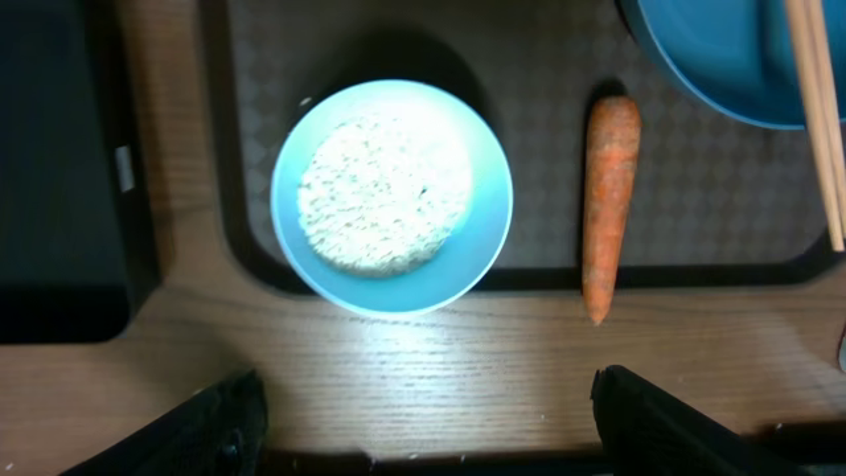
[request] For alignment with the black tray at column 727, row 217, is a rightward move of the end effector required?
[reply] Yes.
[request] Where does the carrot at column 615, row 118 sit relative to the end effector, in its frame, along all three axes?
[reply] Travel 0.103 m to the right, 0.029 m up and 0.167 m forward.
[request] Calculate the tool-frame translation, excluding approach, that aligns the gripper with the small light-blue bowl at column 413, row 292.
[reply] In gripper coordinates, pointing the fingers straight at the small light-blue bowl at column 413, row 292 calls for a shift of 0.007 m to the left and 0.061 m down.
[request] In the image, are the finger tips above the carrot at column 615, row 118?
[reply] No.
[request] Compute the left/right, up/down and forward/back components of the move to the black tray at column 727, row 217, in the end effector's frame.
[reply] Using the gripper's own axes, the move from the fingertips to the black tray at column 727, row 217 is 0.199 m to the right, 0.038 m down and 0.188 m forward.
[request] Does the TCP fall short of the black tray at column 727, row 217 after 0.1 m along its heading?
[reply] Yes.
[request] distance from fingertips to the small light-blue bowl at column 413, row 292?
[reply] Estimated at 0.147 m.
